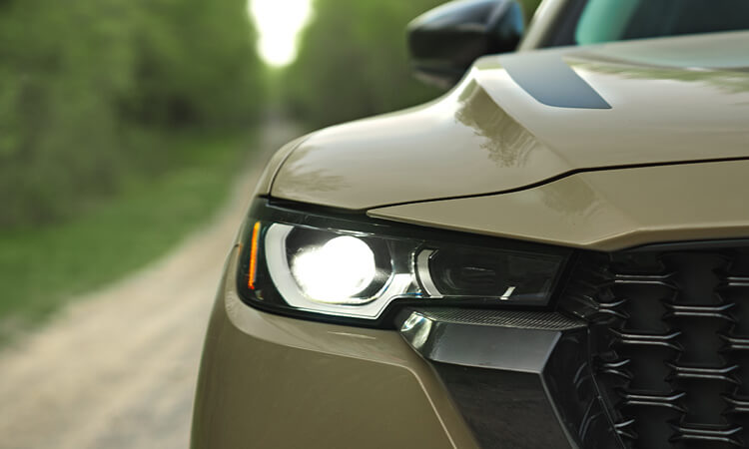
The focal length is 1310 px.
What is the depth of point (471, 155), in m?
1.775
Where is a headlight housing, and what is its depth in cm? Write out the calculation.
Location: (383, 267)
Edge pixels: (240, 258), (557, 276)
Span in the image = sqrt((557 - 240)^2 + (276 - 258)^2) = 318 px
Real span ≈ 41.6 cm
Depth = focal length * real span / span in the image = 1310 * 41.6 / 318 = 171.4 cm
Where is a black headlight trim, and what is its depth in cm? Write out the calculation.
Location: (369, 227)
Edge pixels: (240, 251), (566, 269)
Span in the image = sqrt((566 - 240)^2 + (269 - 251)^2) = 326 px
Real span ≈ 43.4 cm
Depth = focal length * real span / span in the image = 1310 * 43.4 / 326 = 174.4 cm
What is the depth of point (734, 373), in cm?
157.3
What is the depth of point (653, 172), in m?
1.606
